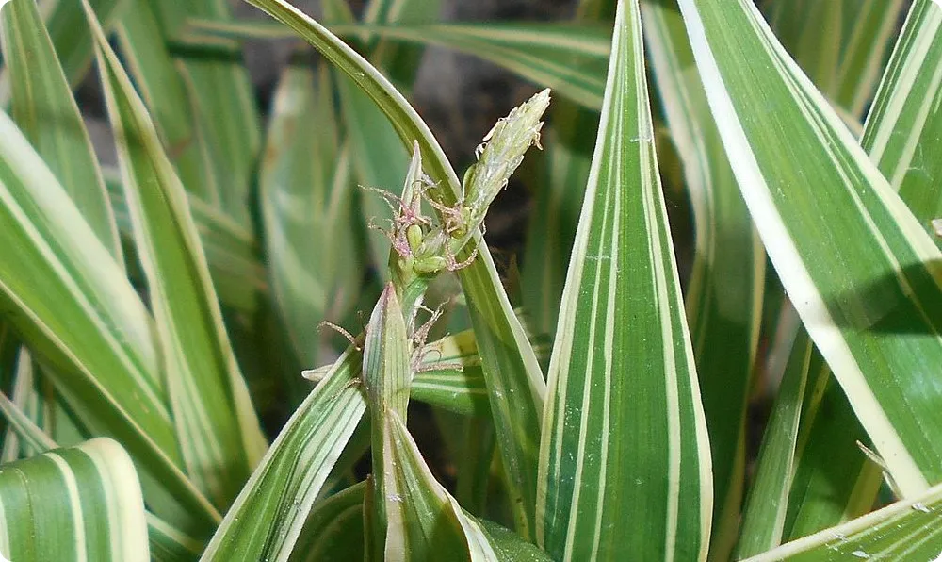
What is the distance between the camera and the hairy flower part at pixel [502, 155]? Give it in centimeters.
10.0 cm.
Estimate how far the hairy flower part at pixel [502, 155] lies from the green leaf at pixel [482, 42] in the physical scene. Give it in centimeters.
8.3 cm.
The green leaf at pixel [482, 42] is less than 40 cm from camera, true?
Yes.
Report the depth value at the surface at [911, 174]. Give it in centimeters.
12.3 cm.
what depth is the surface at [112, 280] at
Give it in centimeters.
16.0 cm.
